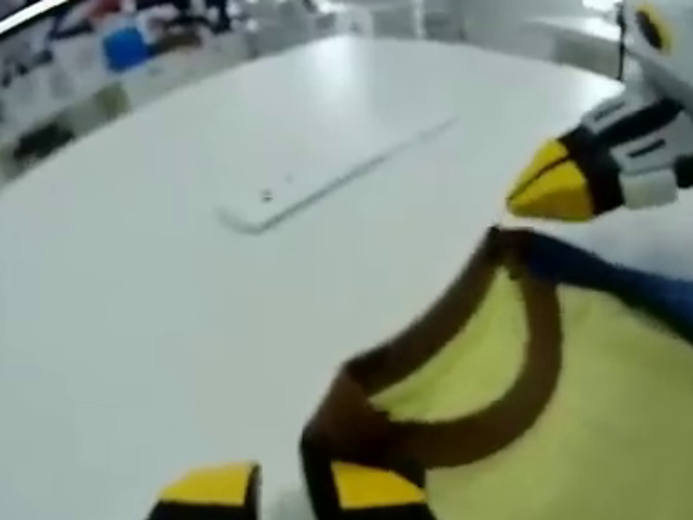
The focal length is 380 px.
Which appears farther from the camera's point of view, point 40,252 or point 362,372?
point 40,252

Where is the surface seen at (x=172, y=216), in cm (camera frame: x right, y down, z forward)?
(-14.0, -3.8, 29.1)

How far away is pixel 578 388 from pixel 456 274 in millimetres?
91

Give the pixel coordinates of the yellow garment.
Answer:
[636, 459]

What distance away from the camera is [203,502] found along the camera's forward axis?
0.075 m

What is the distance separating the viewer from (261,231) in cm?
25.8

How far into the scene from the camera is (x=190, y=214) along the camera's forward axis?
28.8 centimetres

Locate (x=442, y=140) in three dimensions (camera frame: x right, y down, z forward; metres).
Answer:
(0.092, -0.113, 0.346)

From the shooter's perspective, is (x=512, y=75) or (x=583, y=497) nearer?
(x=583, y=497)

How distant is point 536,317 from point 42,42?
5.876 m

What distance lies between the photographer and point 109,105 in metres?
1.920

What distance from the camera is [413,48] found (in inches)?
29.03

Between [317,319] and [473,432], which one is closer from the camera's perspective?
[473,432]

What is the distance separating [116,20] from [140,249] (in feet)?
18.248

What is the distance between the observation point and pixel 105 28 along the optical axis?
3725 mm

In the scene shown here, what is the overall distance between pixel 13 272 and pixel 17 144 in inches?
178.82

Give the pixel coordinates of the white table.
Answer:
(58, 350)

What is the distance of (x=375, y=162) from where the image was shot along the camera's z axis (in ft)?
1.050

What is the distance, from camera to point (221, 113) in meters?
0.500
